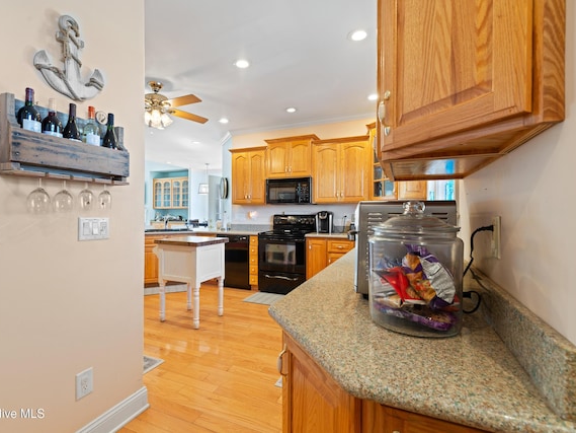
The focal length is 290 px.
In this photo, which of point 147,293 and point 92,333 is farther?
point 147,293

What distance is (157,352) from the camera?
2464 millimetres

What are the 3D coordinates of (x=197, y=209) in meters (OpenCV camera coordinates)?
(-2.95, -0.23, 9.51)

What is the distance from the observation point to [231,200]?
5.21 meters

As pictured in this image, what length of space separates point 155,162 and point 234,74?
627 centimetres

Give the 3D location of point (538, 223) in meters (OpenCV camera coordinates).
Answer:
(0.52, 0.01, 0.63)

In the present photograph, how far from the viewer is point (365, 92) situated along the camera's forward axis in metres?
3.69

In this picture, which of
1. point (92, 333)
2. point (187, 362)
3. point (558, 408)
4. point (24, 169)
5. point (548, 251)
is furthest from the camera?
point (187, 362)

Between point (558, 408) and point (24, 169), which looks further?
point (24, 169)

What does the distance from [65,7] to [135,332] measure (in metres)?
1.69

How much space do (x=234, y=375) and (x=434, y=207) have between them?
183 centimetres

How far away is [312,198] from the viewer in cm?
449

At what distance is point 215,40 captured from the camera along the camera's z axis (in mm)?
2560

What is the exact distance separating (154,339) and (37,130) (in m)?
2.18

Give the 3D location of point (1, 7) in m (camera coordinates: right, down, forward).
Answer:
(-1.11, -0.81, 1.09)

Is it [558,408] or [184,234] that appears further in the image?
[184,234]

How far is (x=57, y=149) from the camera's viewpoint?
1.19 meters

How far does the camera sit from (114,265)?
5.16ft

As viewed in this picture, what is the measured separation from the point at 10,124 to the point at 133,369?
139 cm

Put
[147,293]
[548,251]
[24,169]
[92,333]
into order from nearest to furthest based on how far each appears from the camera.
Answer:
[548,251] → [24,169] → [92,333] → [147,293]

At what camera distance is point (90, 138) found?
53.2 inches

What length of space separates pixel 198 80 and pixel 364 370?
3.50 meters

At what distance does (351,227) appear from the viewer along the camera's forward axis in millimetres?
4512
